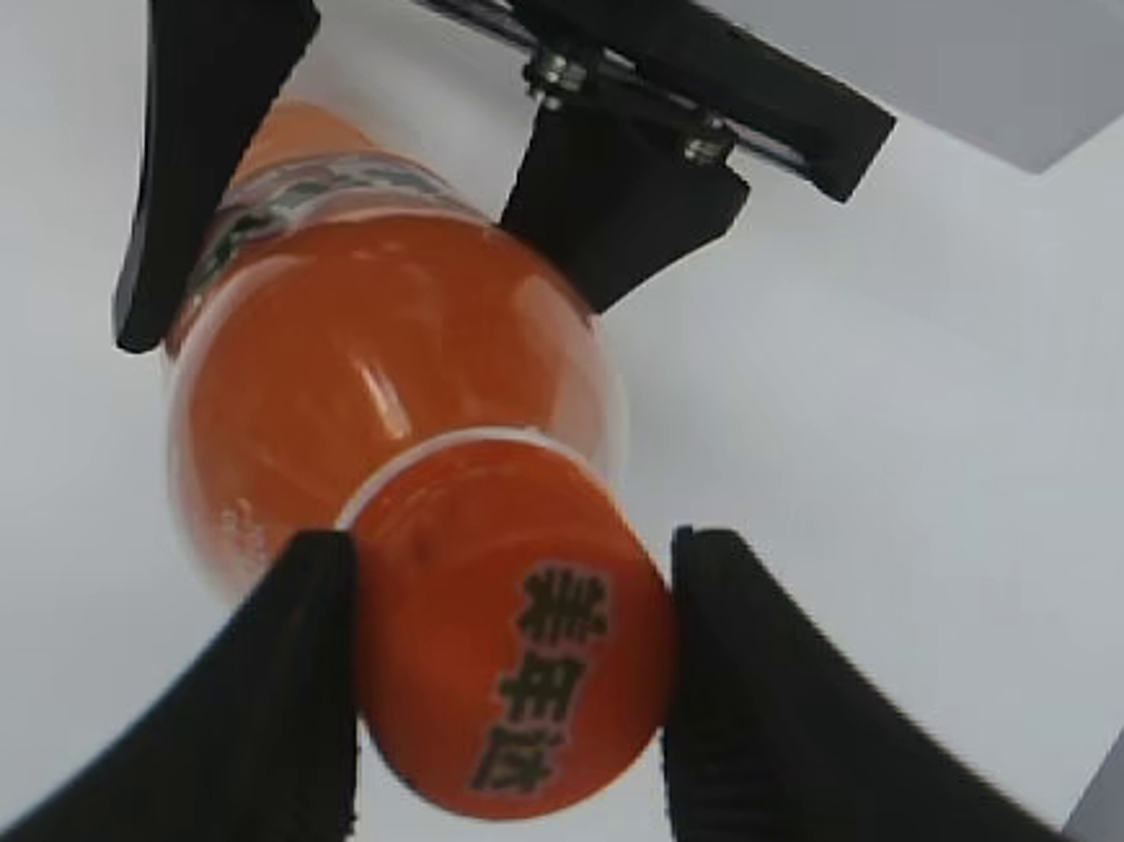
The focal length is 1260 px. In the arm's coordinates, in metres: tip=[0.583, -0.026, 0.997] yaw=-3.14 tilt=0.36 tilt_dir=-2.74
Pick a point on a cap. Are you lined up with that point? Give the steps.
Cap: pixel (520, 672)
Going straight down, the gripper lands at: (518, 635)
Offset right in the picture ≈ -0.004 m
Offset up in the picture ≈ 0.004 m
Picture right, in the arm's axes = (cos(yaw), sin(yaw)) = (cos(-3.14), sin(-3.14)) = (-1.000, -0.002)
Picture up, in the arm's axes = (-sin(yaw), cos(yaw)) = (0.002, -1.000)
Move = offset right × picture right + offset up × picture up = -0.004 × (-1.000, -0.002) + 0.004 × (0.002, -1.000) = (0.004, -0.004) m
Target = tip + move = (0.583, -0.026) + (0.004, -0.004) = (0.587, -0.030) m
Length of the move = √(0.004² + (-0.004)²) = 0.006 m
Lined up (within 0.02 m)? 0.006 < 0.02, so yes
